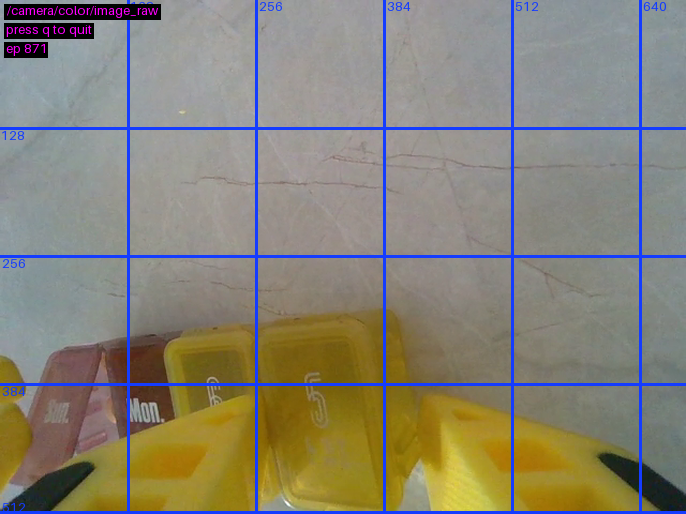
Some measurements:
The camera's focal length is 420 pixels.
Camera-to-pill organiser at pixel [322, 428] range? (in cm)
9 centimetres.
